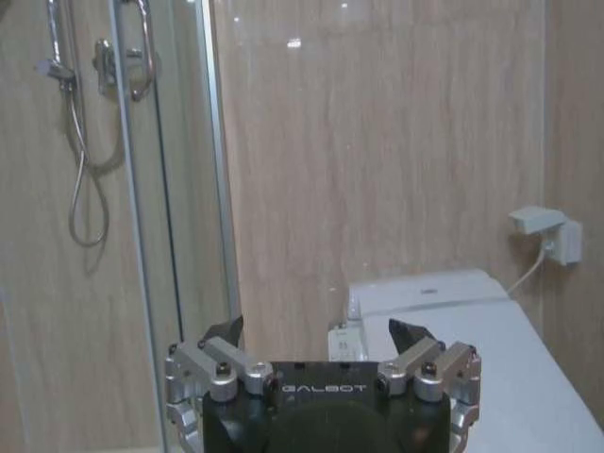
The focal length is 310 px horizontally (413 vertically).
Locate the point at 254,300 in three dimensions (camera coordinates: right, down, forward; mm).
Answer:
(-172, 178, 1055)

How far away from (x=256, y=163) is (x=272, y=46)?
0.976ft

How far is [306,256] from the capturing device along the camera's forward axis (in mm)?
1046

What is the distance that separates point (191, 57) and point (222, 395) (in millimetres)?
953

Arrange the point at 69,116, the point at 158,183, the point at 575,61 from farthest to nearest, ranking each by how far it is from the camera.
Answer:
the point at 69,116 > the point at 575,61 > the point at 158,183

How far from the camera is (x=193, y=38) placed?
0.951m

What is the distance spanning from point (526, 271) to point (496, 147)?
0.323 metres

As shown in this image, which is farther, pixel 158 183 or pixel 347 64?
pixel 347 64

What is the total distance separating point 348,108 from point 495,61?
0.498 m

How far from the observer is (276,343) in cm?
105.4

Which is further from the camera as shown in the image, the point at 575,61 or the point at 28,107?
the point at 28,107

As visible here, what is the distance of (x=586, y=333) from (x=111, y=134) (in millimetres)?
1600

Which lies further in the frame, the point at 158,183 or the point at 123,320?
the point at 123,320

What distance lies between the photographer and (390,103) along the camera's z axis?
1022mm

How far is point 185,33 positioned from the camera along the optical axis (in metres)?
0.907

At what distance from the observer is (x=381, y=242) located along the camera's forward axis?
1040 millimetres

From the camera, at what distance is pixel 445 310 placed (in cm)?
74.0

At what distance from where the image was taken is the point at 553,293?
101.6 cm

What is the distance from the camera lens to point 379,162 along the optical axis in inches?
40.62

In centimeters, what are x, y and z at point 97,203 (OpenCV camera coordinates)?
(-73.3, -7.6, 108.2)

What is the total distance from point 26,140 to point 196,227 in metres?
0.762

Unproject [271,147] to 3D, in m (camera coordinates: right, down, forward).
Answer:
(-0.112, -0.214, 1.039)

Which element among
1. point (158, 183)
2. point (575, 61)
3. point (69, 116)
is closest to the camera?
point (158, 183)
